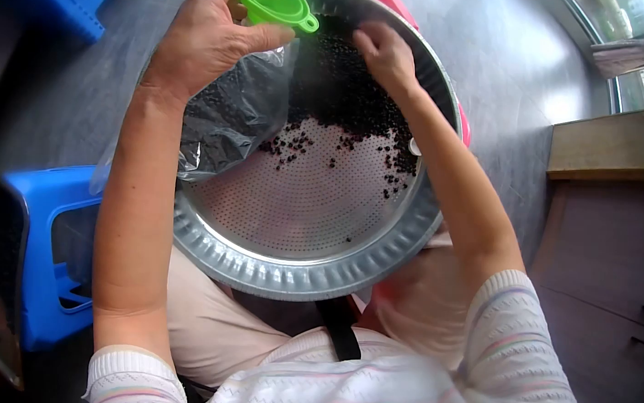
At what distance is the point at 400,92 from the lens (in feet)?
1.022

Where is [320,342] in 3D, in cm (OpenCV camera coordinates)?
(0.3, 19.7, 36.2)

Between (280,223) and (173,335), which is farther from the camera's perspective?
(280,223)

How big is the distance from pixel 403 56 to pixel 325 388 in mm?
372

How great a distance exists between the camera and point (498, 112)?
2.765 ft

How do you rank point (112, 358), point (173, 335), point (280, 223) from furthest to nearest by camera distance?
point (280, 223), point (173, 335), point (112, 358)

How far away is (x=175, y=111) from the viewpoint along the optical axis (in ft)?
0.563

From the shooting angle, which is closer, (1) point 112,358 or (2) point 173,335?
(1) point 112,358

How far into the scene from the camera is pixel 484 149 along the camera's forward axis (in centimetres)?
87.6

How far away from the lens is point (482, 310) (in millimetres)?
202

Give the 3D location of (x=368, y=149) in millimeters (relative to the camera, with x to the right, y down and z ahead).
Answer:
(76, -82, 443)

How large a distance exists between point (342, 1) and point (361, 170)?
0.291 m

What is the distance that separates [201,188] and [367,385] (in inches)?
13.72

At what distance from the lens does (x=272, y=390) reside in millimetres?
202

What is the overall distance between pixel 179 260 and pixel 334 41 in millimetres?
400

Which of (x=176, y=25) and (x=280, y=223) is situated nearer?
(x=176, y=25)

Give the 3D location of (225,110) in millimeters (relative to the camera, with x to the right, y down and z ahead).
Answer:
(-110, -108, 303)

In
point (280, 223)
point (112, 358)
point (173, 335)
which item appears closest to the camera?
point (112, 358)

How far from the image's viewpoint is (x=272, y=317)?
0.767m

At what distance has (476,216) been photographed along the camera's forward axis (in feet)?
0.840

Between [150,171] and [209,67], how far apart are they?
8.5 centimetres

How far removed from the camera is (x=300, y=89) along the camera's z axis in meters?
0.404

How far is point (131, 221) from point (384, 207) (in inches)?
14.39
